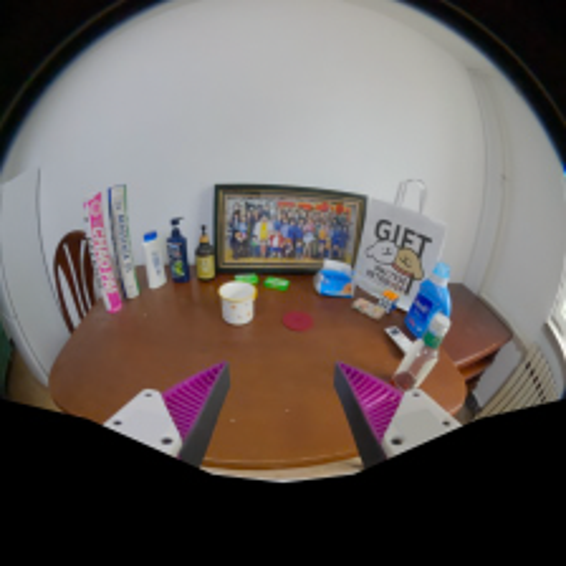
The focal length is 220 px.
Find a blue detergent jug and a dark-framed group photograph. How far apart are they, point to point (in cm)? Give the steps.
Blue detergent jug: pixel (433, 296), depth ≈ 52.0 cm
Dark-framed group photograph: pixel (261, 228), depth ≈ 81.6 cm
Difference in the image plane ≈ 56.3 cm
Depth difference = 81.6 - 52.0 = 29.6 cm
Straight-line distance = √(difference in the image plane² + depth difference²) = √(56.3² + 29.6²) = 63.6 cm
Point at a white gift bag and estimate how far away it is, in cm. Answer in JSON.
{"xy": [403, 246], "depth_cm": 65.4}
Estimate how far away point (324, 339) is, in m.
0.568
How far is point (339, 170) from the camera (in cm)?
79.9
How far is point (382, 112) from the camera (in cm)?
67.3
